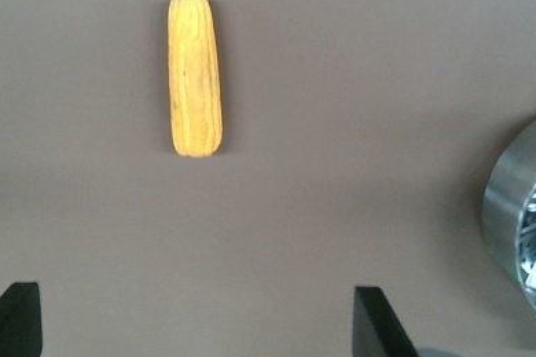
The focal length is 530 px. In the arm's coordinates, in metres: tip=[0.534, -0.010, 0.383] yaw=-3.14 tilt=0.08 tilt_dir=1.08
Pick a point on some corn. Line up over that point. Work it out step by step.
Corn: at (193, 77)
Where the gripper would land: (237, 92)
Error right in the picture ≈ -0.040 m
Error up in the picture ≈ 0.021 m
Picture right, in the arm's axes = (cos(yaw), sin(yaw)) = (cos(-3.14), sin(-3.14)) = (-1.000, -0.002)
Picture up, in the arm's axes = (-sin(yaw), cos(yaw)) = (0.002, -1.000)
Move = error right * picture right + error up * picture up = -0.040 * (-1.000, -0.002) + 0.021 * (0.002, -1.000) = (0.040, -0.021) m
Target = tip + move = (0.534, -0.010) + (0.040, -0.021) = (0.574, -0.031) m
Length of the move = sqrt(0.040^2 + (-0.021)^2) = 0.045 m
Lined up to begin with (within 0.02 m)? 0.045 >= 0.02, so no
